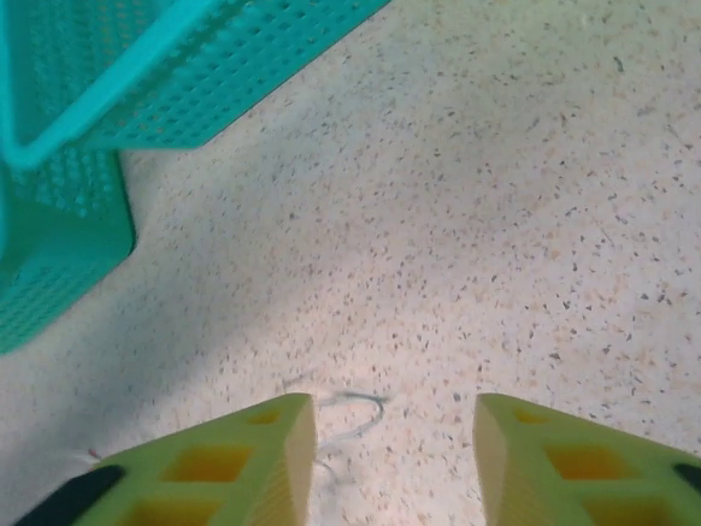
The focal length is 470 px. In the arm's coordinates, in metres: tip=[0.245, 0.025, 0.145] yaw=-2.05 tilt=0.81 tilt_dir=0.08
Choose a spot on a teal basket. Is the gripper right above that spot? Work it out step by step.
Teal basket: at (135, 47)
Going straight down, the gripper lands at: (543, 372)
Error right in the picture: about -0.144 m
Error up in the picture: about 0.144 m
Picture right, in the arm's axes = (cos(yaw), sin(yaw)) = (cos(-2.05), sin(-2.05)) = (-0.461, -0.887)
Picture up, in the arm's axes = (-sin(yaw), cos(yaw)) = (0.887, -0.461)
Move = error right * picture right + error up * picture up = -0.144 * (-0.461, -0.887) + 0.144 * (0.887, -0.461) = (0.194, 0.061) m
New position = tip + move = (0.245, 0.025) + (0.194, 0.061) = (0.439, 0.086) m
Length of the move = sqrt(0.194^2 + 0.061^2) = 0.203 m
Lined up (within 0.02 m)? 0.203 >= 0.02, so no
